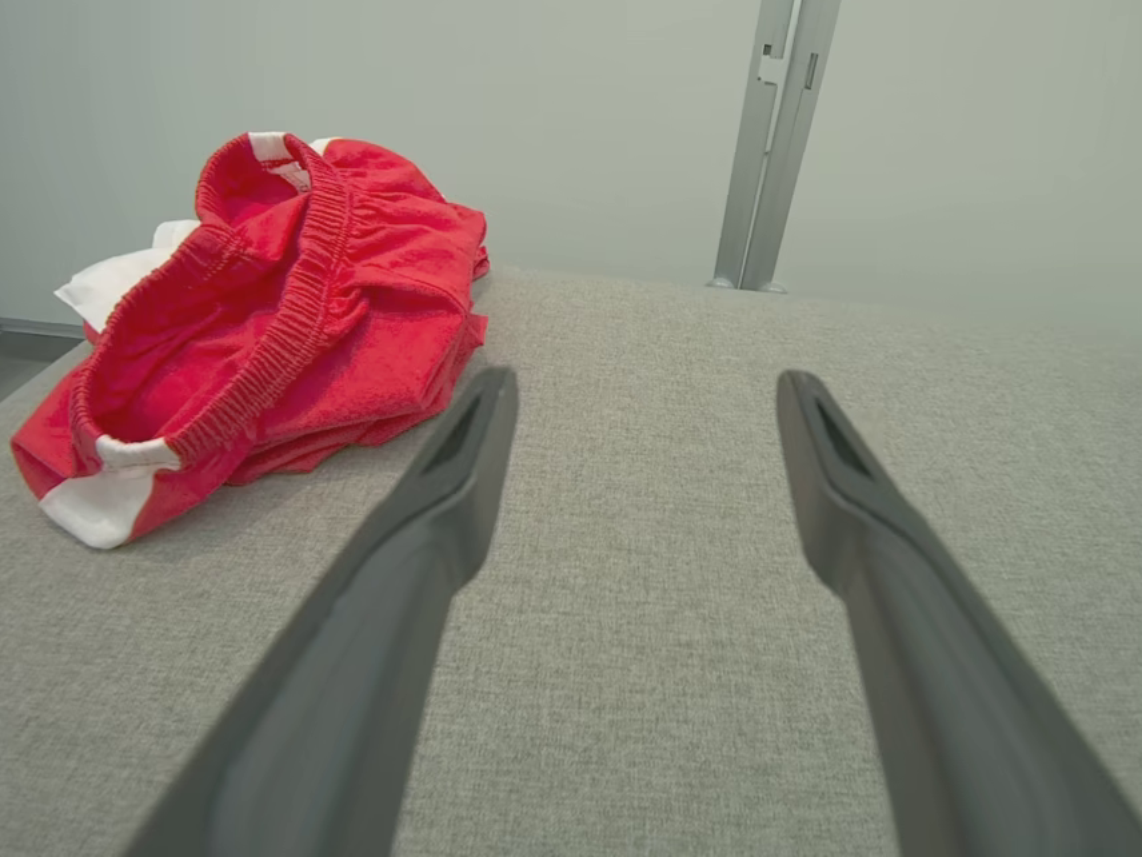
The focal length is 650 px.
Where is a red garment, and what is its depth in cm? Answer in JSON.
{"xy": [286, 347], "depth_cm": 23.8}
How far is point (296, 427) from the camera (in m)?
0.25
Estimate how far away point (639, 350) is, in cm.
37.3
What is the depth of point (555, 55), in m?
0.68
